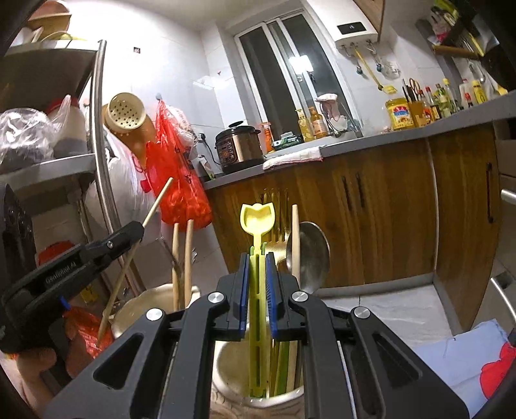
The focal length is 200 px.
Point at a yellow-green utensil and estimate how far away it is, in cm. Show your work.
Location: (257, 222)
Edge pixels: (241, 226), (274, 225)
Size in pixels = sqrt((274 - 241)^2 + (226 - 225)^2) = 33 px
True size ≈ 2.5 cm
Depth = focal length * true size / size in pixels = 200 * 2.5 / 33 = 15.2 cm
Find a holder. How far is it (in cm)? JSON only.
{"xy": [225, 360], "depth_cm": 10.7}
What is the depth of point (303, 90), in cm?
135.8
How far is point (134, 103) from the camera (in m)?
0.710
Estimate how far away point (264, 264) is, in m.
0.117
